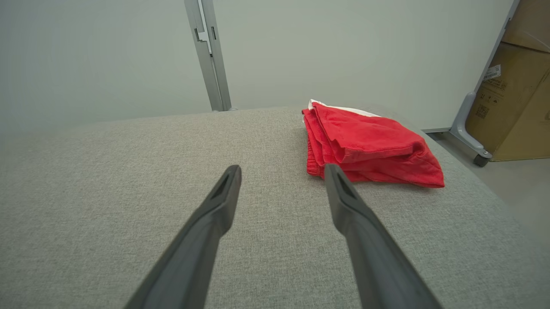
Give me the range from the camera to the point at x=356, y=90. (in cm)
74.3 cm
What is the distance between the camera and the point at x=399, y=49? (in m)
0.670 m
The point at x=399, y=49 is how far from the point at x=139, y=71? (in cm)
81.3 cm
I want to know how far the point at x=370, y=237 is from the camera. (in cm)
6.9 cm
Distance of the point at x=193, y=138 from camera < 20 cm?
No
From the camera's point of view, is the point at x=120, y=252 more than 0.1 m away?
Yes
